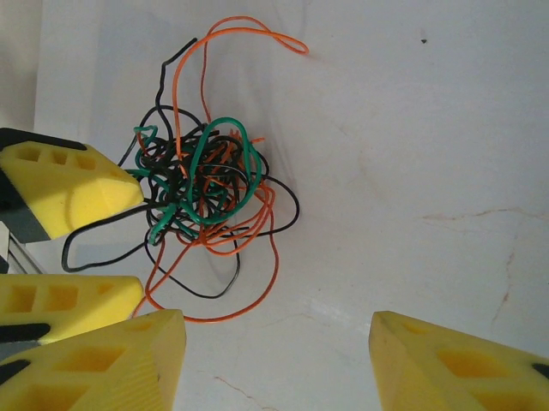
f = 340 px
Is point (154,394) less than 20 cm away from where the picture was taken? yes
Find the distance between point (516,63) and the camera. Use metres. 0.13 m
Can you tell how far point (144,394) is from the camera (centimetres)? 7 cm
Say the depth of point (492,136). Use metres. 0.14 m
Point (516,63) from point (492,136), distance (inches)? 1 in
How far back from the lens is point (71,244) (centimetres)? 43 cm
